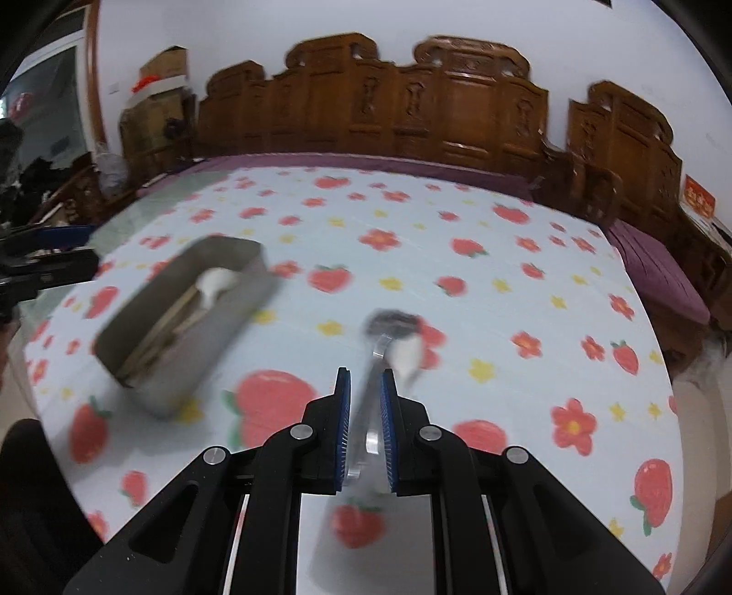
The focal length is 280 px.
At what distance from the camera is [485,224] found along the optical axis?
1.420ft

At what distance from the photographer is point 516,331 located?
0.27 metres

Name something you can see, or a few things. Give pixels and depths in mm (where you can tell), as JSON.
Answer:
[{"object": "metal handle", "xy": [373, 398]}, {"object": "tray", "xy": [183, 362], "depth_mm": 199}]

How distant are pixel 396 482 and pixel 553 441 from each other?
19.6cm

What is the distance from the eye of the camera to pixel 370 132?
3.708 feet

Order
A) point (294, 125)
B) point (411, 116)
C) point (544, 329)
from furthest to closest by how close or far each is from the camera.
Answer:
point (294, 125) > point (411, 116) > point (544, 329)

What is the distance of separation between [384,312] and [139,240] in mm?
561

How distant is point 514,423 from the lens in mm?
194

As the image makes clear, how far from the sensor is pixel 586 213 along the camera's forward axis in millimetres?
641

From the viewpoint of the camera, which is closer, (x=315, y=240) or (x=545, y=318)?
(x=545, y=318)

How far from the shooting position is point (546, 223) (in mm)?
457

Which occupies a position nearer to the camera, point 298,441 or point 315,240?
point 298,441

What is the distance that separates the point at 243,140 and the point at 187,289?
5.051 ft

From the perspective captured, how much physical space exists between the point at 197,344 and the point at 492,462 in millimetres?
232

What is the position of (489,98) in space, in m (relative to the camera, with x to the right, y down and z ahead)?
(0.531, -0.895, 0.862)

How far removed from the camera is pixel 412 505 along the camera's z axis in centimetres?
15.6

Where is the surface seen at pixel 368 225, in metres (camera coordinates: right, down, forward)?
(0.006, -0.129, 0.423)

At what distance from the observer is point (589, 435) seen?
6.79 inches
